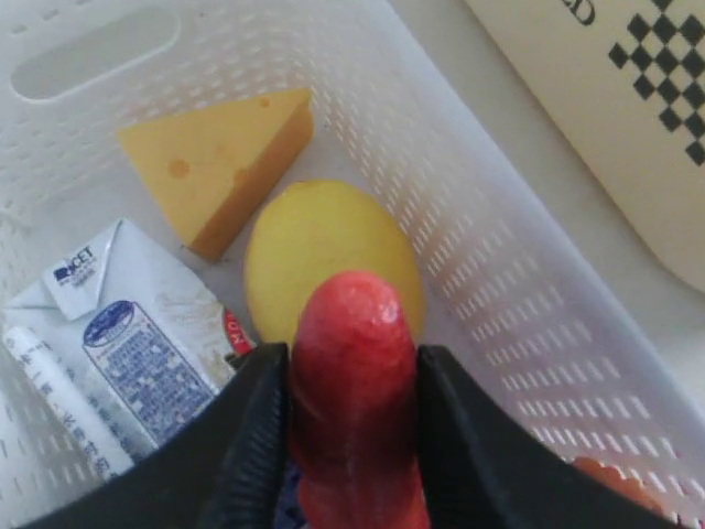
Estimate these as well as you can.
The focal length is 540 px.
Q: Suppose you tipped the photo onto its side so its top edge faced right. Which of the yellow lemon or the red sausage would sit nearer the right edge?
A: the yellow lemon
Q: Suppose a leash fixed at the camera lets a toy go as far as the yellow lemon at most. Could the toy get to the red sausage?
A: yes
